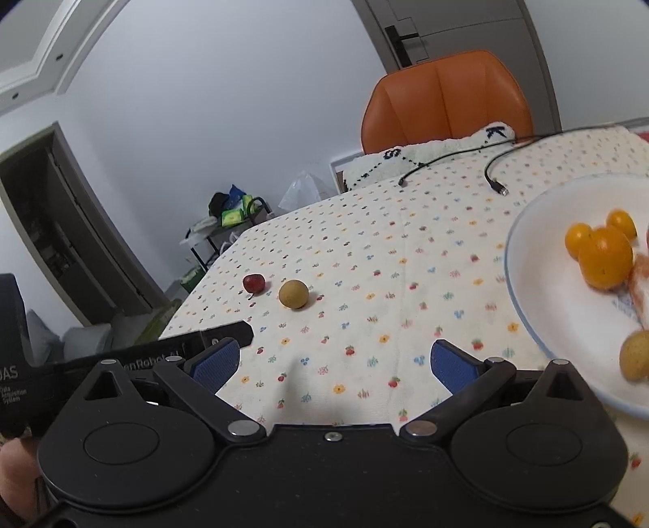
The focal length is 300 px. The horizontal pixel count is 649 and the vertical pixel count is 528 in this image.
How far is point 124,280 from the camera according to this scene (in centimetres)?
235.4

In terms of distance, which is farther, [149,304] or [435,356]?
[149,304]

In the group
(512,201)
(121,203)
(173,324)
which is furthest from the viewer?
(121,203)

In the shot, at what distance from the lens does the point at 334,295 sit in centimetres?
27.1

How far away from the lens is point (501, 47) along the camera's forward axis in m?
1.047

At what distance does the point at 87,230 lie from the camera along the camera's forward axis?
2073mm

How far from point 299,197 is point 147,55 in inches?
59.12

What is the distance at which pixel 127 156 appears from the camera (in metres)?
1.848

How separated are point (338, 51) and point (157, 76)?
120.5 cm

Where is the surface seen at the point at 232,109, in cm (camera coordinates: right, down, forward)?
(-60.0, -94.1, 155.5)

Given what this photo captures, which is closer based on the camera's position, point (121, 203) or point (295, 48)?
point (295, 48)

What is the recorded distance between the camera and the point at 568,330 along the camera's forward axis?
13.0 centimetres

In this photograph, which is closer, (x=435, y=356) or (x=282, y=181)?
(x=435, y=356)

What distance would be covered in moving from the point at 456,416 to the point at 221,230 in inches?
77.67

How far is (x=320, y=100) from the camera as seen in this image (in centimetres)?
145.6

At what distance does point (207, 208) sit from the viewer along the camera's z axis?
2.014 m

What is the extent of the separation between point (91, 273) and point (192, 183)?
1.856 metres

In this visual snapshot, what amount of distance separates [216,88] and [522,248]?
6.163 ft

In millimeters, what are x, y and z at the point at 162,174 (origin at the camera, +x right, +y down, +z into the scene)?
(-1267, -697, 1905)

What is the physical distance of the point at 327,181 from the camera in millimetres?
1704

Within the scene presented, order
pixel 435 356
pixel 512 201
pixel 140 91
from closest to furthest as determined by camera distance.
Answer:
pixel 435 356
pixel 512 201
pixel 140 91

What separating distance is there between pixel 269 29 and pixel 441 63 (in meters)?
1.128

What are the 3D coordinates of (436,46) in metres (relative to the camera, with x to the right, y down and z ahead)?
(0.510, -1.101, 1.140)
